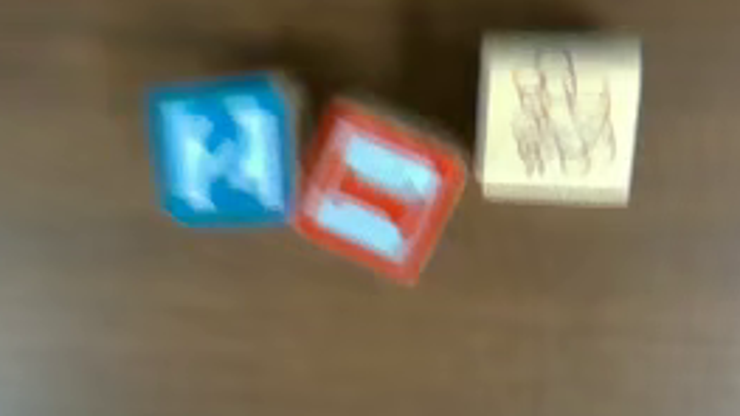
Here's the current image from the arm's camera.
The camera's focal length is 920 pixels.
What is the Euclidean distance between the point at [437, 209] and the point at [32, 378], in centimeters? 13.1 cm
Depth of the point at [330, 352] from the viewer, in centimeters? 23.6 cm
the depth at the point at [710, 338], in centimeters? 22.3 cm
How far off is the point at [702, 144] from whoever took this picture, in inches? 8.5 in
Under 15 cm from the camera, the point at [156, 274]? no
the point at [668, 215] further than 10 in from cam no
